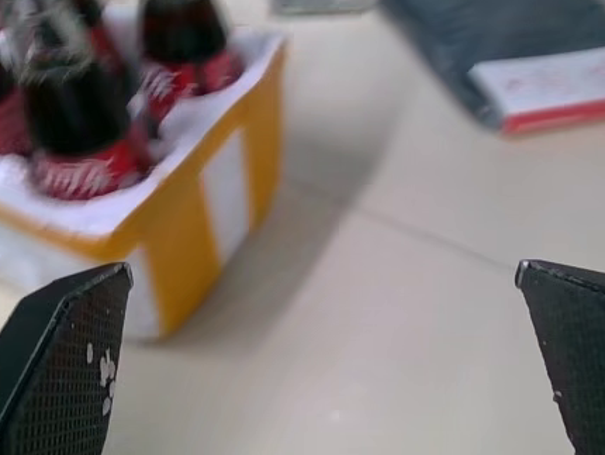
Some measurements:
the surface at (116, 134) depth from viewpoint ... 23.0 centimetres
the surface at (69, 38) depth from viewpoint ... 20.8 centimetres
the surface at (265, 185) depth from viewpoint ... 33.2 centimetres
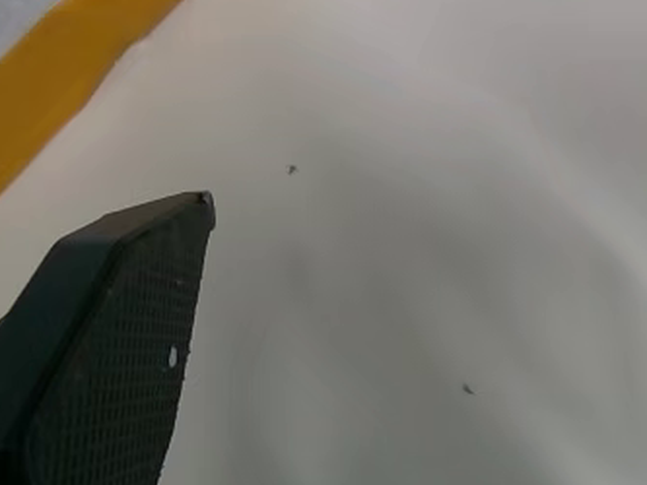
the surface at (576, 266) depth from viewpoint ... 18.5 centimetres
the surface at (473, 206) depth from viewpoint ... 19.5 centimetres
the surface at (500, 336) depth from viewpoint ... 18.2 centimetres
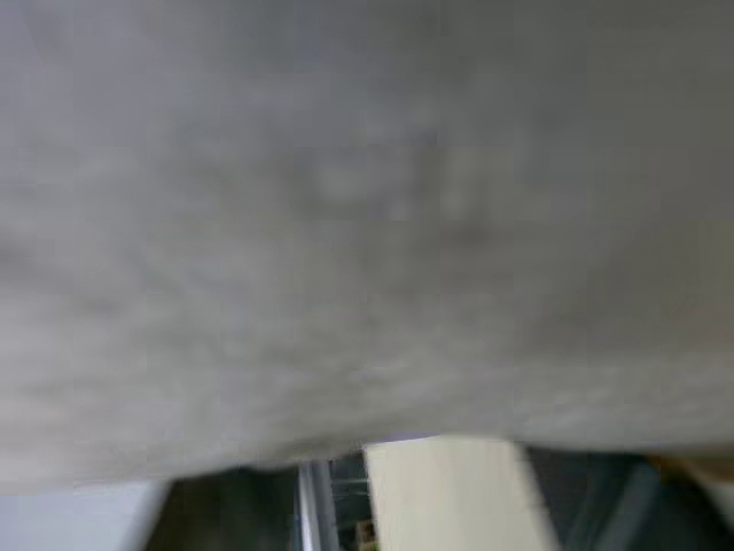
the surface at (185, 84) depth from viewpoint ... 3.4 centimetres
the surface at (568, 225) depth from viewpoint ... 3.4 centimetres
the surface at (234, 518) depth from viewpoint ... 7.0 centimetres
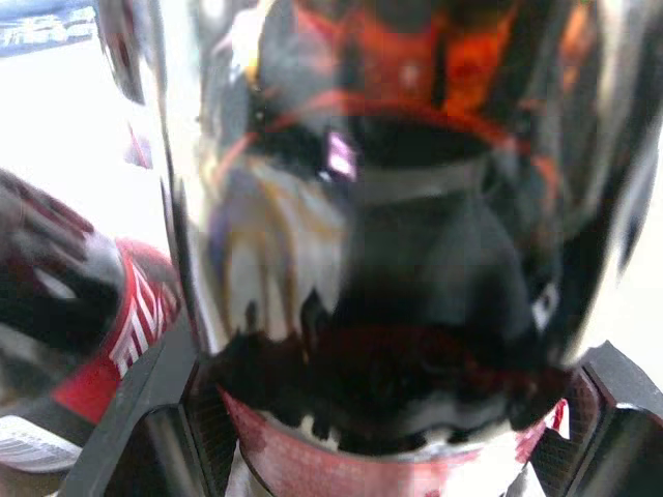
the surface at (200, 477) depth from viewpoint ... 6.7 centimetres
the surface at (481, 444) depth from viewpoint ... 5.9 centimetres
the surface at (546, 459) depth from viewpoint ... 7.0 centimetres
